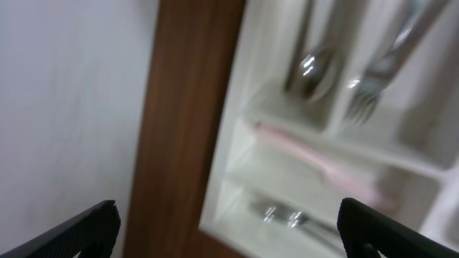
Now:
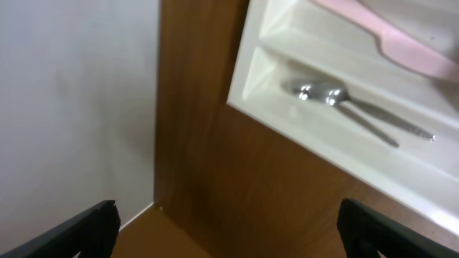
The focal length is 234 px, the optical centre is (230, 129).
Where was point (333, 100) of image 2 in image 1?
[294, 224]
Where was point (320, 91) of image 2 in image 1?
[283, 212]
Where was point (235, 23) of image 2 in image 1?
[205, 152]
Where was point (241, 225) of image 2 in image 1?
out of view
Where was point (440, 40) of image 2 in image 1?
[364, 176]
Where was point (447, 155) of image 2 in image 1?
out of view
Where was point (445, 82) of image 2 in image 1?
[378, 209]
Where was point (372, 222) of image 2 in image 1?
on the gripper
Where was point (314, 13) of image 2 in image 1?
[269, 150]
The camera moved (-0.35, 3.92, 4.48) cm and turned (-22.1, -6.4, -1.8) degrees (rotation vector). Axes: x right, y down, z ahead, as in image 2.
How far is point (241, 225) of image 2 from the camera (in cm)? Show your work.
Match in image 1: out of view, so can't triangulate
Depth by eye ≈ 54.8 cm
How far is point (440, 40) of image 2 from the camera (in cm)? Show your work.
Match in image 1: (364, 176)
Lens distortion: small
Corrected for the turn = (364, 176) rotated by (22.1, 6.4, 1.8) degrees = (400, 90)
Parallax in y = 90 - 40 = 50 px
Pixels from centre = 90 - 129 = -39 px
Depth = (focal length * move down - pixels from centre * move ahead) / parallax = (234 * 3.92 - (-39) * 4.48) / 50 = (917.28 - (-174.72)) / 50 = 1092 / 50 = 21.8 cm
